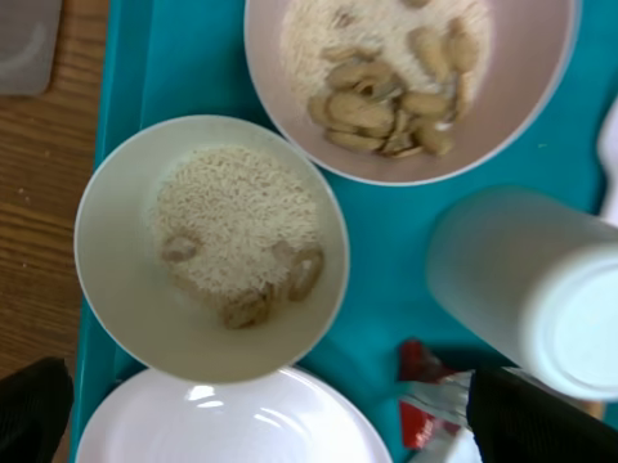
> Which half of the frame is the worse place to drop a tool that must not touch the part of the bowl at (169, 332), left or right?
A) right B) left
B
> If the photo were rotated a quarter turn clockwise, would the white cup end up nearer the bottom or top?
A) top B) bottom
B
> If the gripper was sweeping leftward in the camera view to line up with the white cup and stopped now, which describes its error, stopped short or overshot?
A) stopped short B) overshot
B
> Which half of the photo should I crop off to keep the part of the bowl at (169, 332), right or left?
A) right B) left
A
